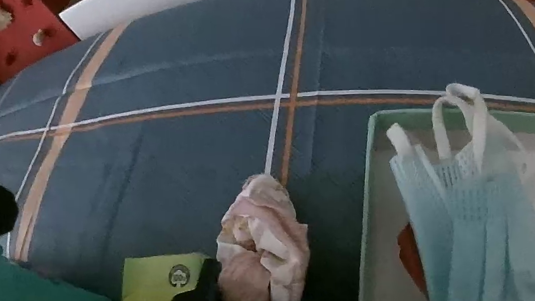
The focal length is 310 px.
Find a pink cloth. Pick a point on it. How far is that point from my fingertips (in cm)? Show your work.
Where the fingertips would meet: pixel (254, 271), depth ≈ 12.9 cm
Pink cloth: pixel (261, 253), depth ≈ 10.7 cm
Forward = object depth − fingertip depth = 10.7 − 12.9 = -2.2 cm
Right of the fingertips ≈ 0.2 cm
Down from the fingertips ≈ -1.3 cm
Total distance = √(forward² + right² + down²) = √((-2.2)² + 0.2² + (-1.3)²) = 2.6 cm
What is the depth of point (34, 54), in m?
0.406
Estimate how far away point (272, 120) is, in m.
0.178
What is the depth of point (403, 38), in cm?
17.8
